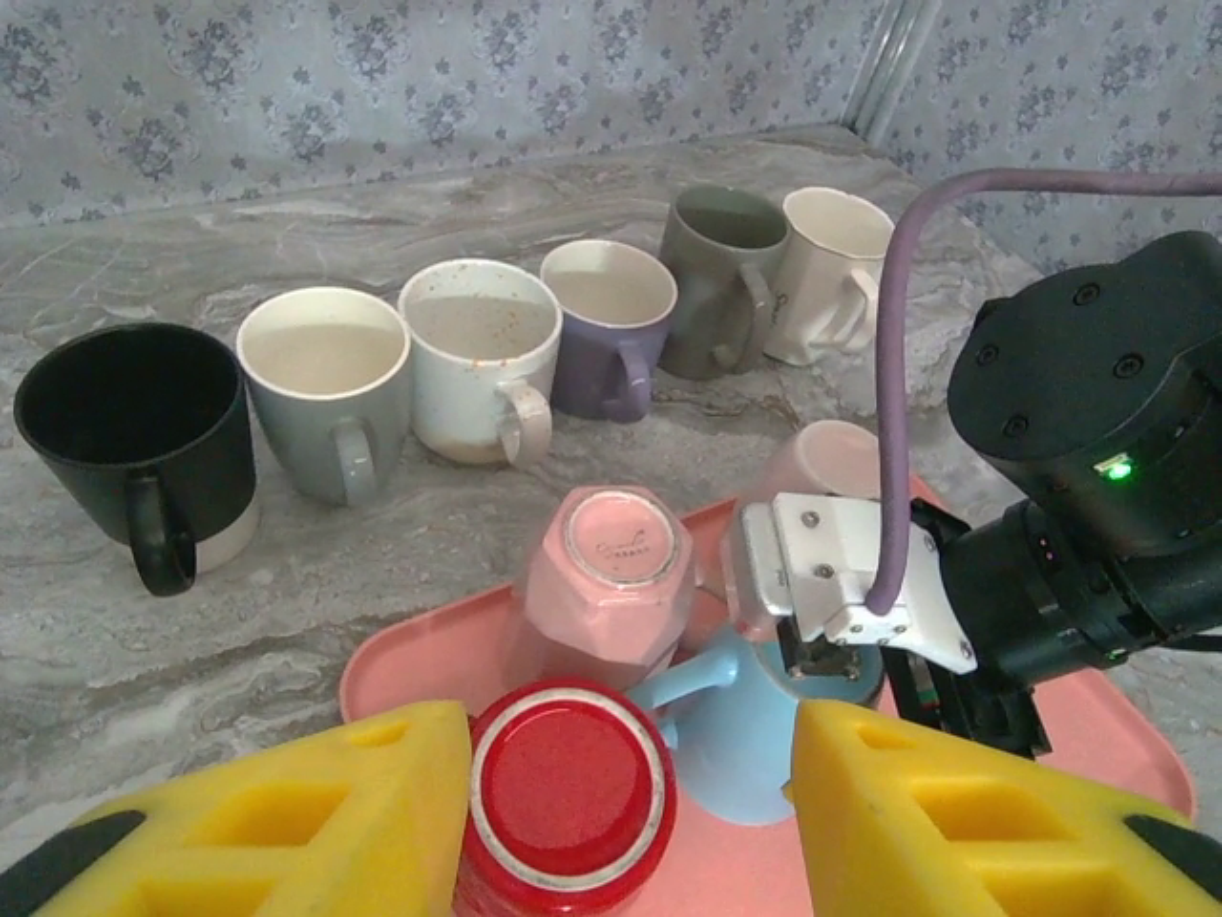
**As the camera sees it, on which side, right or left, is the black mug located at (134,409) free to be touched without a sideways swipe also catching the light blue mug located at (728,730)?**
Left.

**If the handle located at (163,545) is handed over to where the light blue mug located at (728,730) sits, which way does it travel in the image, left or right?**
Right.

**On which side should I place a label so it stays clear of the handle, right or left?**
Right.

